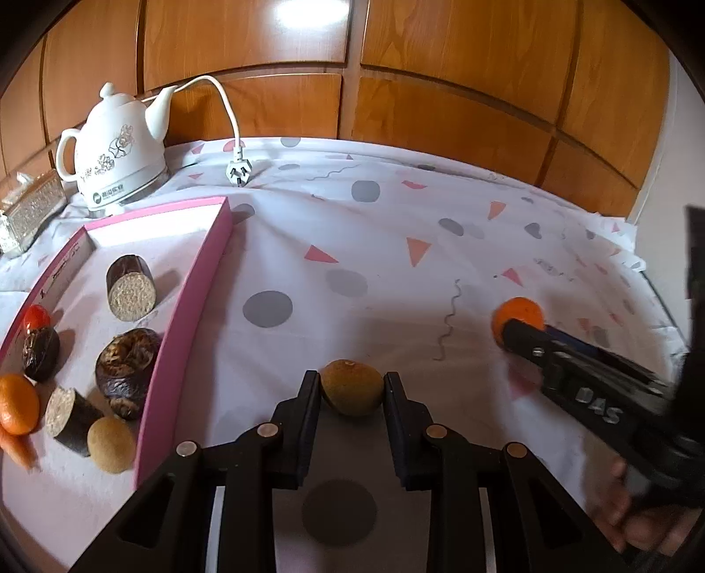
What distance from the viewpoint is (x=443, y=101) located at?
1.038 feet

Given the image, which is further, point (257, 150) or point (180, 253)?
point (257, 150)

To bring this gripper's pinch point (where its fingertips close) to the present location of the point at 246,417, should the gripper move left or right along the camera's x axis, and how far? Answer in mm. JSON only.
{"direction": "left", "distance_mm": 48}

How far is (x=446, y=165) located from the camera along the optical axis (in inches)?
15.00

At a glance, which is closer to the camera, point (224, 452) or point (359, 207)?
point (224, 452)

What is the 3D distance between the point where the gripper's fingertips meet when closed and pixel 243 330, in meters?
0.065

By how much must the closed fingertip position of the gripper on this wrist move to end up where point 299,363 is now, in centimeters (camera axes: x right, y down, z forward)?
(-2.5, -0.6, 0.5)

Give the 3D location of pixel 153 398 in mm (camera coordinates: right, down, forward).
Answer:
(-77, 36, 81)

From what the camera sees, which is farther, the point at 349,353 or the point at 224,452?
the point at 349,353

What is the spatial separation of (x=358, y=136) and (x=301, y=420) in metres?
0.425

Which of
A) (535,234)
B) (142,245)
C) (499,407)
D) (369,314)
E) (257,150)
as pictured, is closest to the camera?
(499,407)

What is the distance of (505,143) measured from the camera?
353 mm

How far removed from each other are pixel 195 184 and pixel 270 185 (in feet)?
0.389

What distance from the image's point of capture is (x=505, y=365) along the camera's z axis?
15.1 cm

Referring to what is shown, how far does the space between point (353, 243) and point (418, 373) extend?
0.122 meters

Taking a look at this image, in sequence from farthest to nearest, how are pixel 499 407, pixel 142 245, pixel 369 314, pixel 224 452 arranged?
pixel 142 245
pixel 369 314
pixel 499 407
pixel 224 452

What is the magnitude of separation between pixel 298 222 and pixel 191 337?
138 millimetres

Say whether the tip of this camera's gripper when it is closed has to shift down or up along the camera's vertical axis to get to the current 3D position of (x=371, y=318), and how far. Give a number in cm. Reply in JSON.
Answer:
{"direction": "up", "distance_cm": 2.8}

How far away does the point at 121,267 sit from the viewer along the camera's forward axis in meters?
0.119

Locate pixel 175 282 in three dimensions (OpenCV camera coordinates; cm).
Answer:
(-12.3, -1.8, 16.3)

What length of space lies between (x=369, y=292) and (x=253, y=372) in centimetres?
9.2

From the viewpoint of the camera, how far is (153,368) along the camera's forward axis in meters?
0.098

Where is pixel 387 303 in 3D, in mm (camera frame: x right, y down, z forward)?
(25, -3, 177)

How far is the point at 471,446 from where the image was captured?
0.070 meters

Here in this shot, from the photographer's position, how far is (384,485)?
98mm

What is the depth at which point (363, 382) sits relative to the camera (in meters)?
0.108

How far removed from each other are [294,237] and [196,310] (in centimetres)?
10.4
